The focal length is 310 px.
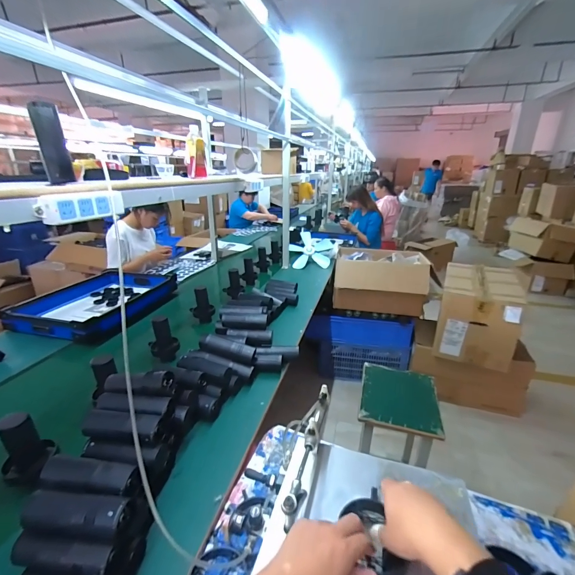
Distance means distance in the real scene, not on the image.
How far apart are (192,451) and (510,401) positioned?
6.089 ft

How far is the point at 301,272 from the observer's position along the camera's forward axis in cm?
218.0

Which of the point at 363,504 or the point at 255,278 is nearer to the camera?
the point at 363,504

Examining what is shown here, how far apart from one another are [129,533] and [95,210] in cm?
59.8

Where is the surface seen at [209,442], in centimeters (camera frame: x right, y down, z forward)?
(-19.7, 39.3, 78.3)

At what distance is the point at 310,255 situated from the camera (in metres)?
2.267

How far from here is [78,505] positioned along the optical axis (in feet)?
1.561

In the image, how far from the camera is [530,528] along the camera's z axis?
615 millimetres

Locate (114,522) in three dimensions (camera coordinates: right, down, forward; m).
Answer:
(-0.263, 0.357, 0.470)

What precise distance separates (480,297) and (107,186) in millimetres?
1702

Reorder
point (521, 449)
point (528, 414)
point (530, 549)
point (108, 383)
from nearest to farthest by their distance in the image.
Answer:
1. point (530, 549)
2. point (108, 383)
3. point (521, 449)
4. point (528, 414)

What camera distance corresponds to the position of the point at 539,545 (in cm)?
58.8

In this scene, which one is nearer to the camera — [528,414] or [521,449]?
[521,449]

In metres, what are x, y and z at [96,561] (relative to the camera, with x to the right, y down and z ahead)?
(-0.285, 0.408, 0.461)

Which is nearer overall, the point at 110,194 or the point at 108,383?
the point at 110,194

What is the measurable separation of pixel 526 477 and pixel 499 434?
0.201m

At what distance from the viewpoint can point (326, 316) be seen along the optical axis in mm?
2076

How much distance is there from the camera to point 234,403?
901 mm

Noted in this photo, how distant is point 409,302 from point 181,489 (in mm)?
1653

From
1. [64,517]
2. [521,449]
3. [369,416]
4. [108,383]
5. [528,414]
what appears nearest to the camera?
[64,517]

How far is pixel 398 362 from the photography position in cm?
205.5

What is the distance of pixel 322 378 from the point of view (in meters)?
2.236

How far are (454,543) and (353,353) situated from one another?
1821mm
